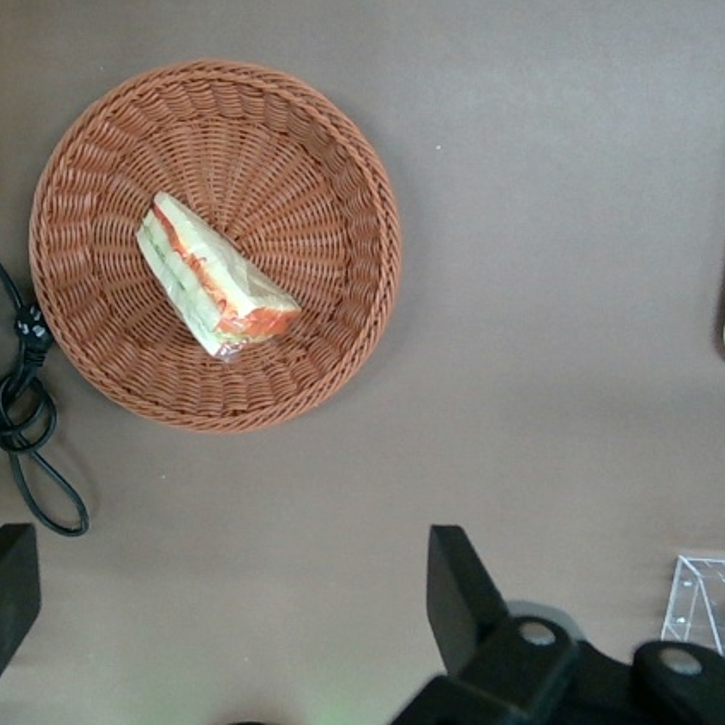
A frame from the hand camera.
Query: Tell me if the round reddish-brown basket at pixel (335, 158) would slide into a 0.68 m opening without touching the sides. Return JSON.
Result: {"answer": true}
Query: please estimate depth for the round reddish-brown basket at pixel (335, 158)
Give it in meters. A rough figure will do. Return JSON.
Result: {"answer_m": 0.52}
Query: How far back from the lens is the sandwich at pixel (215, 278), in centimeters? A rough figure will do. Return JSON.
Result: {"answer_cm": 48}
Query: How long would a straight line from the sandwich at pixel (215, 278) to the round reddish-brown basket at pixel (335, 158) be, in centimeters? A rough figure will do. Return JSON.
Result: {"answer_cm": 14}
